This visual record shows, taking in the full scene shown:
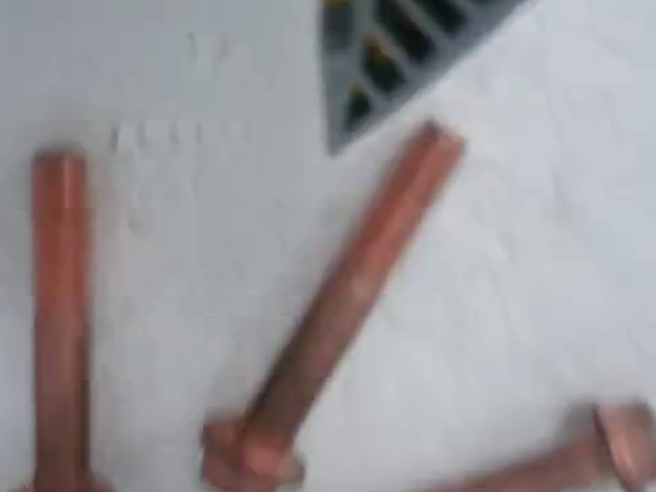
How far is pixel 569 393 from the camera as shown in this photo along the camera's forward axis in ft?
0.60

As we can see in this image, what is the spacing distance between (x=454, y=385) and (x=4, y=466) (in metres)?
0.13

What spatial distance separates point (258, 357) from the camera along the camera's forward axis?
181 millimetres

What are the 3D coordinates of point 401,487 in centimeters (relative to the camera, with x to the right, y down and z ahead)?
(2.1, 6.9, 17.8)

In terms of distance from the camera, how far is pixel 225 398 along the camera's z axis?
0.590 ft

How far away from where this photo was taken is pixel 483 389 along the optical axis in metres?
0.18

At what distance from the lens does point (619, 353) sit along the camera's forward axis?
18.4 cm

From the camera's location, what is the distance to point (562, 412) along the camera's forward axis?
18.2 cm

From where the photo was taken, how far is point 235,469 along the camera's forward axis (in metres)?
0.17

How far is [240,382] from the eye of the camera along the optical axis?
0.18 m

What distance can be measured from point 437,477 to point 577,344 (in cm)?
5.6

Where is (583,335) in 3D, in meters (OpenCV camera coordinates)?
(0.074, 0.026, 0.184)

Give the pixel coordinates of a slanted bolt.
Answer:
[334, 312]
